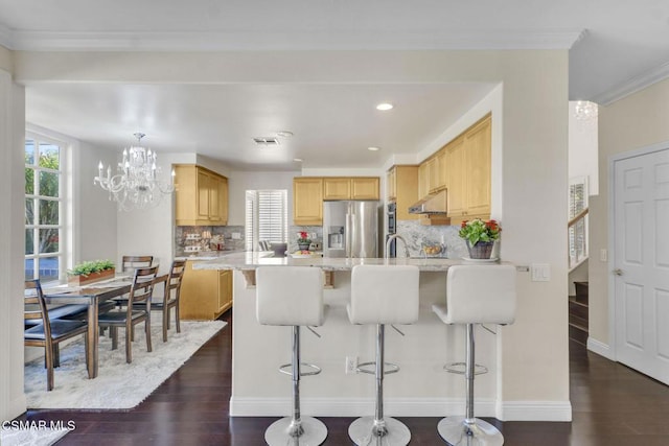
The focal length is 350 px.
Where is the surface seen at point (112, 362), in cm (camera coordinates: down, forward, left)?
(136, 336, 216)

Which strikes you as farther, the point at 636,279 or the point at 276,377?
the point at 636,279

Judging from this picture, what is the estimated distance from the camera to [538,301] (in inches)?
94.4

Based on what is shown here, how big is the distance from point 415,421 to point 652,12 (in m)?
3.02

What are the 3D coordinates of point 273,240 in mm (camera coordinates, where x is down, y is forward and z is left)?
(344, 6707, 1183)

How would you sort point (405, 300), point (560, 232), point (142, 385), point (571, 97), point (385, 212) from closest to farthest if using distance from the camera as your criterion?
point (405, 300) < point (560, 232) < point (142, 385) < point (571, 97) < point (385, 212)

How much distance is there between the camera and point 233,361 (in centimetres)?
250

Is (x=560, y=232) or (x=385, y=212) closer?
(x=560, y=232)

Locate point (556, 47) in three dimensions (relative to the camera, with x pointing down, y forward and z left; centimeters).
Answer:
(-121, 238, -153)

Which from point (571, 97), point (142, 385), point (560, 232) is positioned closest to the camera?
point (560, 232)

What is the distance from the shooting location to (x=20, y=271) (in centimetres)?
246

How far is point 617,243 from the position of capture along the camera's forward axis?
11.2 feet

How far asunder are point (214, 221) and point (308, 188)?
168 cm

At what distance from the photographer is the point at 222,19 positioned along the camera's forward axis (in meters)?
2.20

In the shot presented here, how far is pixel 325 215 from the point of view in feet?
18.8

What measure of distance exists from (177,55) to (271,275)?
5.60ft

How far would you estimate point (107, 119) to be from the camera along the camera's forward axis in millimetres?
3410

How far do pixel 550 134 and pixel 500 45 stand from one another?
71cm

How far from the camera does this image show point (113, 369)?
10.6ft

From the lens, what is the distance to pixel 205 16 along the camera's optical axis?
216cm

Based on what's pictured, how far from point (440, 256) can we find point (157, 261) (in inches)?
154

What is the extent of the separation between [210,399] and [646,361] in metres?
3.81

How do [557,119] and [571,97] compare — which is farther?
[571,97]
